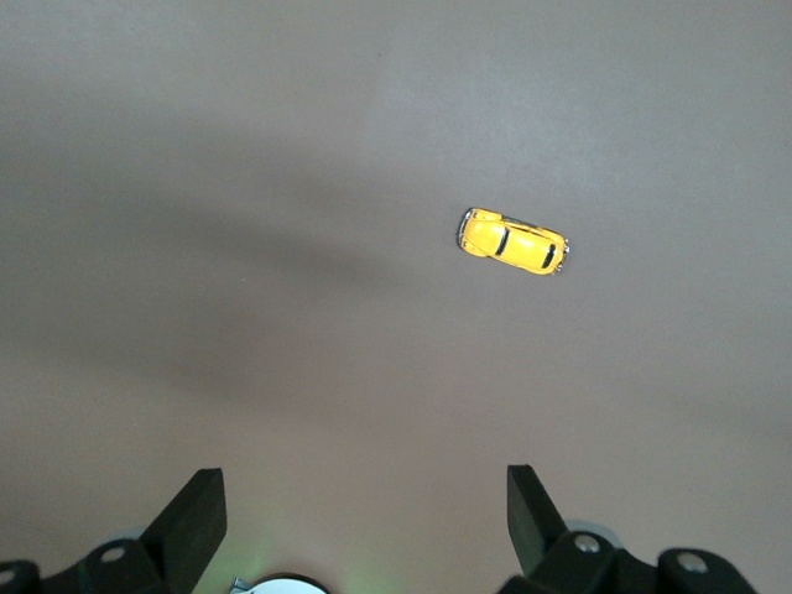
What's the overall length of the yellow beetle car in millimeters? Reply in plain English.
Maybe 112 mm.
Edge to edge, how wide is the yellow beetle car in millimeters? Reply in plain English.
My estimate is 44 mm.
